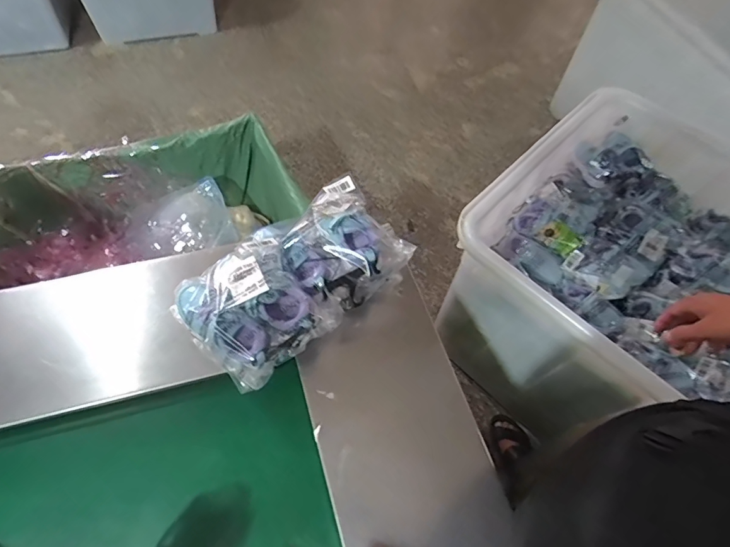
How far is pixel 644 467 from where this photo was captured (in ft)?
1.357

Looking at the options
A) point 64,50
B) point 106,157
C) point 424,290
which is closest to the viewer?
point 106,157

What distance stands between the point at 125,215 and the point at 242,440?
0.826 m

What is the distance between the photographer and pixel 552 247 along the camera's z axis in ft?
3.731

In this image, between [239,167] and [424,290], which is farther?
[424,290]

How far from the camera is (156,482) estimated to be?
0.614 m

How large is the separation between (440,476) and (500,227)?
741 mm

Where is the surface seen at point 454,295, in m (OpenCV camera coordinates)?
(0.242, 0.062, 1.217)

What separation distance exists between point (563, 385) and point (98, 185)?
4.108 ft

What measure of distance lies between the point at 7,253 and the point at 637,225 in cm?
162.4

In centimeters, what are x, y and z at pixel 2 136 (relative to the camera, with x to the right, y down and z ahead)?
(-161.5, -61.2, 178.6)

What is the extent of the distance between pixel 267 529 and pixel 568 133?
1213 mm

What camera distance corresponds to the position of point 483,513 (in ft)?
2.040

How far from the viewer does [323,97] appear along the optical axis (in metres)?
2.094

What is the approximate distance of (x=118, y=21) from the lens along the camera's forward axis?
6.808 feet

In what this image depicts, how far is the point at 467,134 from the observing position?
2129mm

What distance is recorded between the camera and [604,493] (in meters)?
0.436

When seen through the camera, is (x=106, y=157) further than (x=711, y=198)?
No

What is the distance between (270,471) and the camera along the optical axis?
2.085 ft

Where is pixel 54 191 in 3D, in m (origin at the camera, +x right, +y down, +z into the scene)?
(-0.778, -0.205, 1.015)

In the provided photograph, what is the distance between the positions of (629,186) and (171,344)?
4.160 ft

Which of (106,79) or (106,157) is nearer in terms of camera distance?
(106,157)

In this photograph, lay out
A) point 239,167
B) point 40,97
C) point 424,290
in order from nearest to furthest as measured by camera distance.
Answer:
point 239,167 → point 424,290 → point 40,97
